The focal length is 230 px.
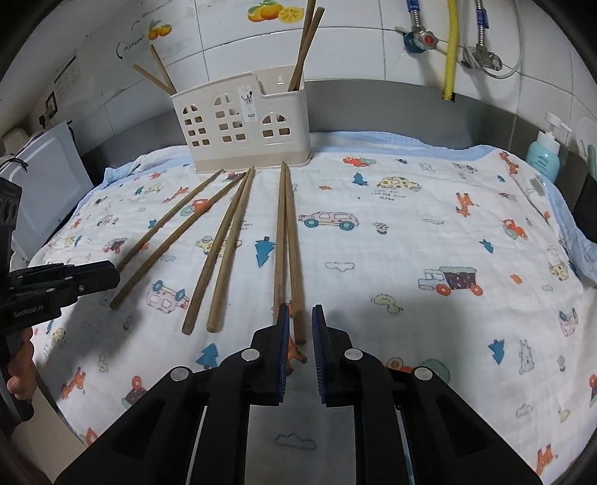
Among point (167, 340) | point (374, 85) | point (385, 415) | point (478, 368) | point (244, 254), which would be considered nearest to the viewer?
point (385, 415)

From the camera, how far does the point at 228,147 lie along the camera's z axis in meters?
0.296

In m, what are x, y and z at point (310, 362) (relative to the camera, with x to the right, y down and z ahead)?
(0.008, 0.065, 0.126)

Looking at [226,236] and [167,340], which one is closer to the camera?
[167,340]

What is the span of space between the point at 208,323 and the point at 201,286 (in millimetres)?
35

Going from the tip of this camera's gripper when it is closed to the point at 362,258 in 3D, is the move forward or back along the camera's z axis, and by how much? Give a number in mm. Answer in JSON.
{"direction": "forward", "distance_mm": 49}

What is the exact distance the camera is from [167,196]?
30.0 cm

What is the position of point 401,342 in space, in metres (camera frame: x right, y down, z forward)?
(0.065, 0.055, 0.126)

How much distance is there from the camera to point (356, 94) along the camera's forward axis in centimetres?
31.7

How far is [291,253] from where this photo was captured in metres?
0.183

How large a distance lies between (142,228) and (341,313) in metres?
0.267

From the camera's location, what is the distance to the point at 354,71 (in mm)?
302

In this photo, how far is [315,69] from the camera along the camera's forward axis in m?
0.309

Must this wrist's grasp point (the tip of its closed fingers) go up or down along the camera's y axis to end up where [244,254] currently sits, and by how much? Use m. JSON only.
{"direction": "up", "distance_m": 0.036}

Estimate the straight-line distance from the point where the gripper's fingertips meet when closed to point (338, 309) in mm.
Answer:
33

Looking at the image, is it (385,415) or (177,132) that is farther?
(177,132)

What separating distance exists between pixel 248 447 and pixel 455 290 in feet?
0.572

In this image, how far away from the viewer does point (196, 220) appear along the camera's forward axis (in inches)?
9.55

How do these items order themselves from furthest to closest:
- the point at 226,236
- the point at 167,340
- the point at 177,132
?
the point at 177,132, the point at 226,236, the point at 167,340

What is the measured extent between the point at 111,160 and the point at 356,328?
70.0 centimetres

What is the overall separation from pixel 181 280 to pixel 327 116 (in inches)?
13.92

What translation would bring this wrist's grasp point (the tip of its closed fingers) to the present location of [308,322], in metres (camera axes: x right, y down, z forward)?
(0.006, 0.008, 0.015)

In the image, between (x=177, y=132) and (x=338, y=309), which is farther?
(x=177, y=132)

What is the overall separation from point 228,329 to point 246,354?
7.7cm

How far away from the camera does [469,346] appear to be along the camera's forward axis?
0.112 metres

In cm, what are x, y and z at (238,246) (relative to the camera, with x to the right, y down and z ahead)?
(-5.3, -0.6, 20.0)

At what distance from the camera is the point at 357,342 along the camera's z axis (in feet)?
0.430
